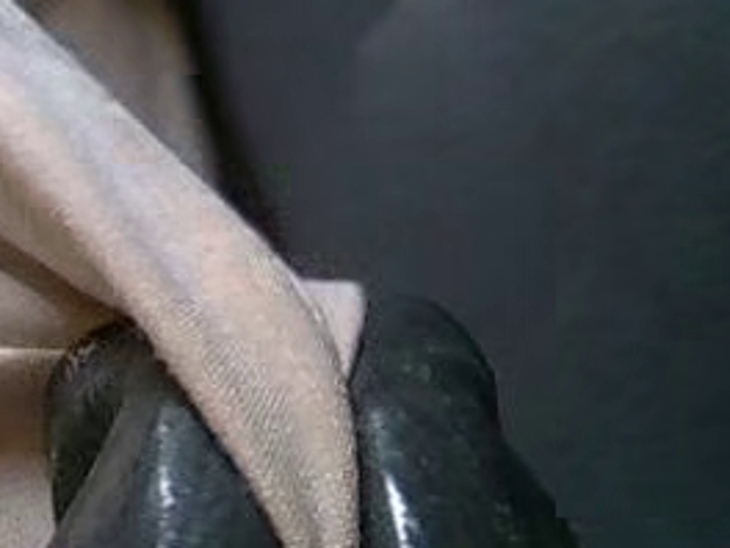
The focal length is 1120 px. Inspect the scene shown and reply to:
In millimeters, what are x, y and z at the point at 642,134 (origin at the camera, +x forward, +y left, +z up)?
(261, -61, 31)

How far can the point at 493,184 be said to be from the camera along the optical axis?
1.000 feet

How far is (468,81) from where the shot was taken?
319 mm

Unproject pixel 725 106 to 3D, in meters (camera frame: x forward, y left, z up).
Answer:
(0.243, -0.073, 0.035)

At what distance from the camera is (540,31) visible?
294mm

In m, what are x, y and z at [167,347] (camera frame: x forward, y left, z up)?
(0.070, 0.013, -0.005)

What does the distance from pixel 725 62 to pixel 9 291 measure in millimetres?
187

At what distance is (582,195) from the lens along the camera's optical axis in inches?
10.86

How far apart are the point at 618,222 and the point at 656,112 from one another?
26mm

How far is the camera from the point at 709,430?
24.3 centimetres

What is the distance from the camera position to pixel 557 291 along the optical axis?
0.921ft

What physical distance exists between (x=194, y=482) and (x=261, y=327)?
0.01 metres

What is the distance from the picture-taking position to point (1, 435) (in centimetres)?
9.4

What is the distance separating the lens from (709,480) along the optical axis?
243mm

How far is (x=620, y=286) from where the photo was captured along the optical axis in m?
0.26
